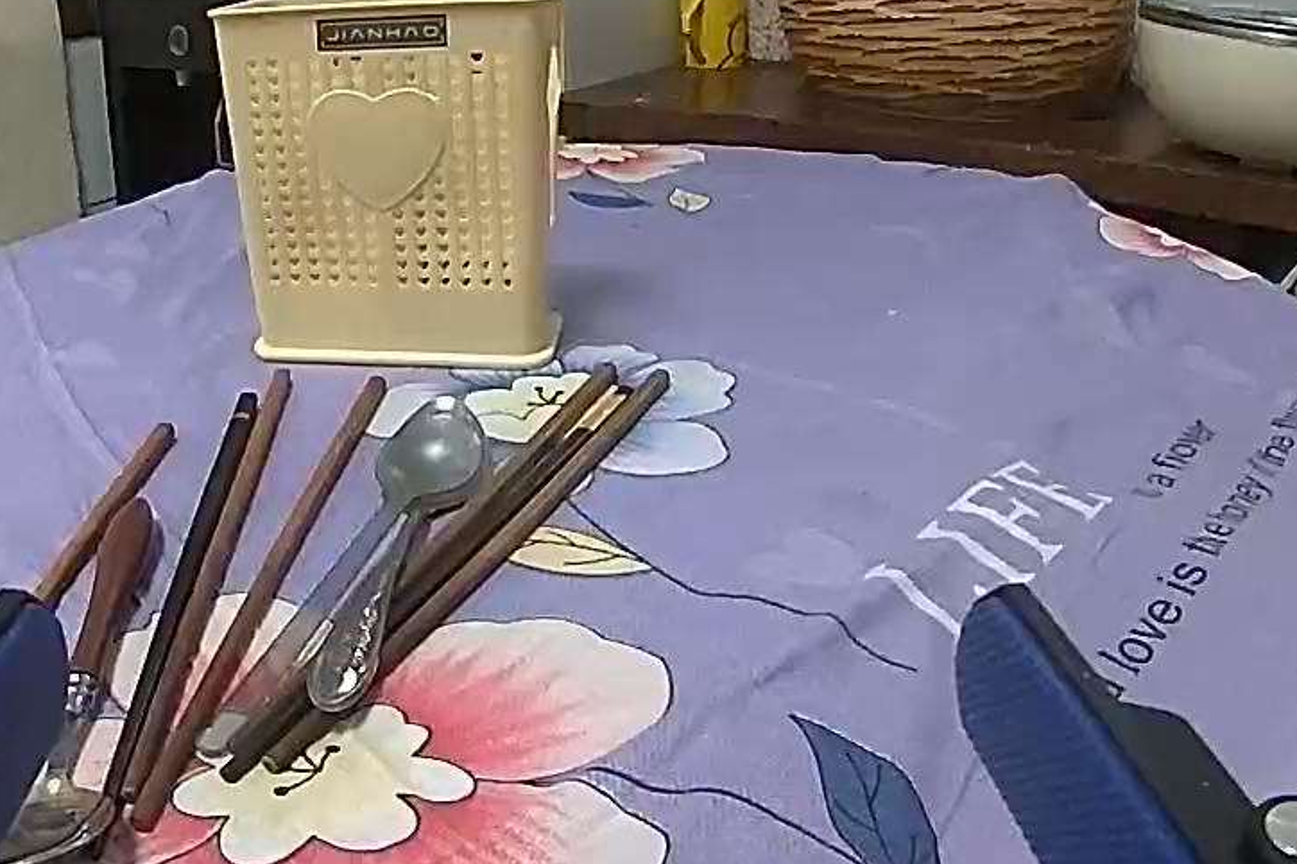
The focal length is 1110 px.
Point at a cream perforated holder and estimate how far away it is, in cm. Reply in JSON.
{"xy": [393, 124], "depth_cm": 43.9}
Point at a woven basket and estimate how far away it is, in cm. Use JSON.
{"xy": [880, 27], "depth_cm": 95.6}
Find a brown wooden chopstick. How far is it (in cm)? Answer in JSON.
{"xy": [362, 407], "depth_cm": 42.5}
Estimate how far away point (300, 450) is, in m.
0.398
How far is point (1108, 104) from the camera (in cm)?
99.8
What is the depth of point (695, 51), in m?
1.350
